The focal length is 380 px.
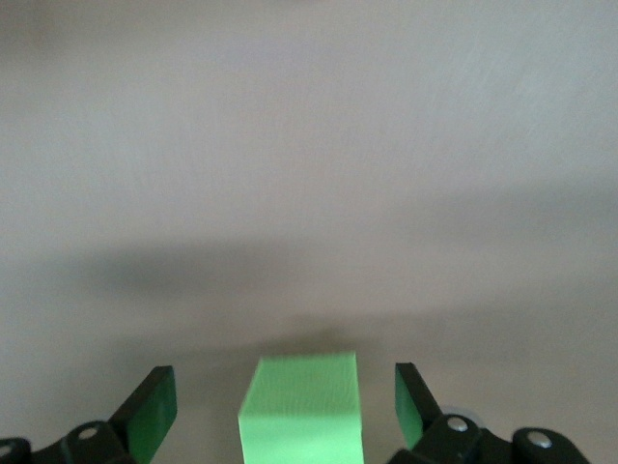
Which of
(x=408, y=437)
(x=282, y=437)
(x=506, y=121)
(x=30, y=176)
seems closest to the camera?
(x=408, y=437)

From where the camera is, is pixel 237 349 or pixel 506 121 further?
pixel 237 349

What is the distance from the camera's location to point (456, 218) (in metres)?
0.220

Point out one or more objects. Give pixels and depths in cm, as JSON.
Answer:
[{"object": "green block", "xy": [301, 407], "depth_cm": 18.1}]

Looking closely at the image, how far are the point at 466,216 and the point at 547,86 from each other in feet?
0.272

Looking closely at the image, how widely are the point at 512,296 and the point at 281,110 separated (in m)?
0.177

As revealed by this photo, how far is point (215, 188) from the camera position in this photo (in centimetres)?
22.7

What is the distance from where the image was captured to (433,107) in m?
0.212

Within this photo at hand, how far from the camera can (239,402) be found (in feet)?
0.812

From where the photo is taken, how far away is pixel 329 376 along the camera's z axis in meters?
0.211

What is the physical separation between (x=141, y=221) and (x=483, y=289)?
215mm

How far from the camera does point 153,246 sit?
23.6cm

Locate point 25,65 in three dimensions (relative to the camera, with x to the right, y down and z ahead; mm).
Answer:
(-172, -101, 223)

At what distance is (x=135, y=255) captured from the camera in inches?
9.34

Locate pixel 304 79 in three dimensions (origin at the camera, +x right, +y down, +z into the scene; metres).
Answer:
(-0.004, -0.088, 0.214)

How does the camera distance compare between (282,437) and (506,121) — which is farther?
(506,121)

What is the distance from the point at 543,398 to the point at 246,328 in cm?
19.3

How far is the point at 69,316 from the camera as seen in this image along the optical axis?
9.71 inches
